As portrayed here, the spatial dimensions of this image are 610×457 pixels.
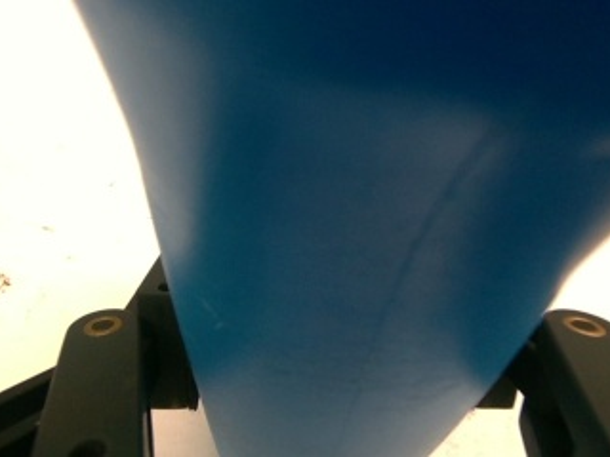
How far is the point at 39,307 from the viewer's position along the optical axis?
16.7cm

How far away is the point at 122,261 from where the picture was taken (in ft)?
0.607

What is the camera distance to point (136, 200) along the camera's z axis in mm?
209

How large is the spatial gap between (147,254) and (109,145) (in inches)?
3.36

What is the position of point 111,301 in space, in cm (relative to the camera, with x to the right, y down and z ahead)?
(-8.3, 3.1, 17.2)

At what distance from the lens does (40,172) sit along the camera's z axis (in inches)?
8.52

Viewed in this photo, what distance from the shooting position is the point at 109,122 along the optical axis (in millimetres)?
246

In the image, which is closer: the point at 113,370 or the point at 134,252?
the point at 113,370

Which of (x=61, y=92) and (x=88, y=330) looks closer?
(x=88, y=330)

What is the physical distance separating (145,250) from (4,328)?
0.211 feet

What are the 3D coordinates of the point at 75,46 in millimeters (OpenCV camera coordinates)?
(-175, -139, 302)

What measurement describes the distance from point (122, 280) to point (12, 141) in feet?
0.420

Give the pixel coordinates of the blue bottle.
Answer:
(406, 191)

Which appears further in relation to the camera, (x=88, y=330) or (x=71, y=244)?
(x=71, y=244)

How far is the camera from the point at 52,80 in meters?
0.272

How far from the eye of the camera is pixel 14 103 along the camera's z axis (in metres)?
0.253

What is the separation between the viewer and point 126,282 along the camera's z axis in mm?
178
